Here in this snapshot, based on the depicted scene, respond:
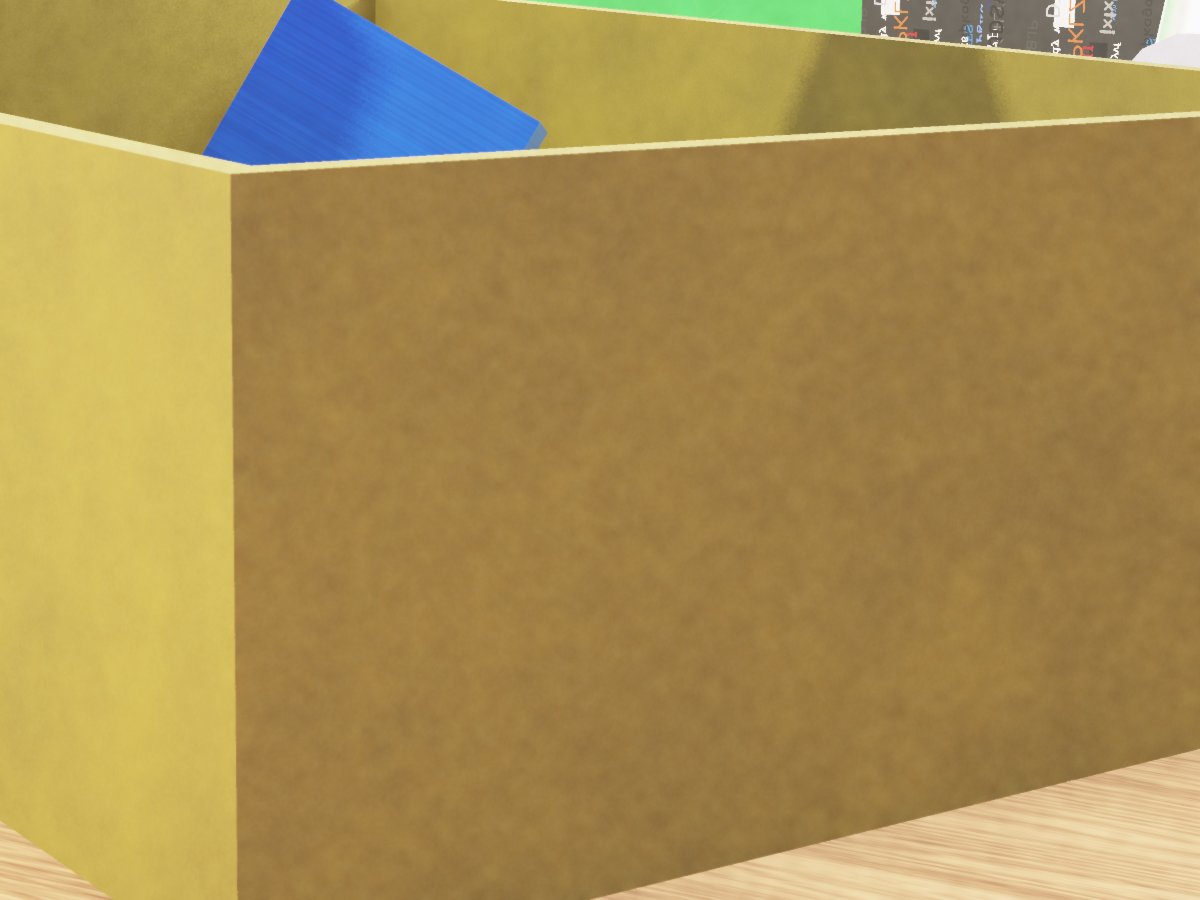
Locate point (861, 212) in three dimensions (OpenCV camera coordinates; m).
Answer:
(0.060, -0.055, 0.644)

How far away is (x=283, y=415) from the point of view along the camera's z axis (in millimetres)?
563

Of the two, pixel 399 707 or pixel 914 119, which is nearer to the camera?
pixel 399 707

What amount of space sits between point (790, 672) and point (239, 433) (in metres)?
0.163

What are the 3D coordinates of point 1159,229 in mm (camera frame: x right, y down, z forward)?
(141, -56, 703)

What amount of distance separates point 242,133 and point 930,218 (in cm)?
23.4

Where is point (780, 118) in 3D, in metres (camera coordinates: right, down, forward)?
(0.066, -0.121, 1.018)

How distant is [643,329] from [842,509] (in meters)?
0.077

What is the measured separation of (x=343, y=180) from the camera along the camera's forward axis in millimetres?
561

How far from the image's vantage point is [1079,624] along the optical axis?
0.712 metres

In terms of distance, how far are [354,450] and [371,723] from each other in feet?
0.196

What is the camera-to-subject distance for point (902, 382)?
661 mm

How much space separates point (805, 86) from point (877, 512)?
0.371 meters

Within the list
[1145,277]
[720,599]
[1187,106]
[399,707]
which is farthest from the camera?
[1187,106]

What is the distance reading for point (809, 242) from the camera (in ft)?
2.087

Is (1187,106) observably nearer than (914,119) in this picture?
Yes

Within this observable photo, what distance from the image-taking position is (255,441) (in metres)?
0.561

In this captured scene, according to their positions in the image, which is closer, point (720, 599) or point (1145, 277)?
point (720, 599)

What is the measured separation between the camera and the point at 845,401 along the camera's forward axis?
0.652m

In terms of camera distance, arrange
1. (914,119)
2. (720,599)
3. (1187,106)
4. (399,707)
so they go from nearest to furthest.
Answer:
(399,707) < (720,599) < (1187,106) < (914,119)

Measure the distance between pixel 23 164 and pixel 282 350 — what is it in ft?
0.333

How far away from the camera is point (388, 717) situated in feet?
1.942

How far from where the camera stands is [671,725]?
639 mm
